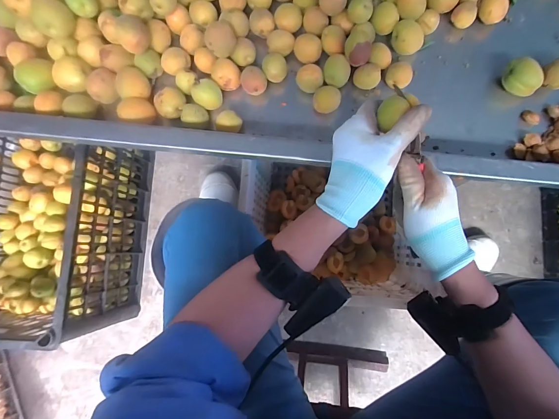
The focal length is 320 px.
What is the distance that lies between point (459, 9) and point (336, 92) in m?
0.221

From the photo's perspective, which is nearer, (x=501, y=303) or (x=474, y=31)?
(x=501, y=303)

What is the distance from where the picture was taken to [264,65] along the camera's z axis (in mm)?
446

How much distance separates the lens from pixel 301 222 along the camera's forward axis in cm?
31.9

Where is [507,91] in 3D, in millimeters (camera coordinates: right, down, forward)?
(317, -164, 418)

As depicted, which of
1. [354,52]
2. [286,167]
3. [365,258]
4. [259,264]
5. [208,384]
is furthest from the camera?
[286,167]

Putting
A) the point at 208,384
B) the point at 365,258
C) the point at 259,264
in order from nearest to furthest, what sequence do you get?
the point at 208,384 < the point at 259,264 < the point at 365,258

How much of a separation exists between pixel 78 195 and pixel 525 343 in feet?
2.306

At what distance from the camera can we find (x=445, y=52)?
17.55 inches

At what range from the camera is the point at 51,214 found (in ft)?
2.666

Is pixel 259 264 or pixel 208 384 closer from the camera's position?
pixel 208 384

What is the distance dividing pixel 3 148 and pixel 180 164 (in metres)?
0.415

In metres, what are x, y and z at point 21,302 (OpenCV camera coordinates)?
(-0.540, 0.198, 0.743)

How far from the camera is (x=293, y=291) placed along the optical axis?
0.316 metres

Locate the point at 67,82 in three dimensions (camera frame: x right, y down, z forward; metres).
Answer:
(-0.280, -0.170, 0.463)

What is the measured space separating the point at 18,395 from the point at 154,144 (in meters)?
0.808

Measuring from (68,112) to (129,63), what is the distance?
4.04 inches

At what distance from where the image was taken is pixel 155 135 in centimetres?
42.6

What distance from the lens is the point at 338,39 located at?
433 millimetres

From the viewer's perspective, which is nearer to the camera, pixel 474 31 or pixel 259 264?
pixel 259 264

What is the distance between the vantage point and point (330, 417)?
0.494 meters

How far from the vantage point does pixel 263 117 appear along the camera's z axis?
1.598 feet

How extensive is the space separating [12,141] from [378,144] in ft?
3.140
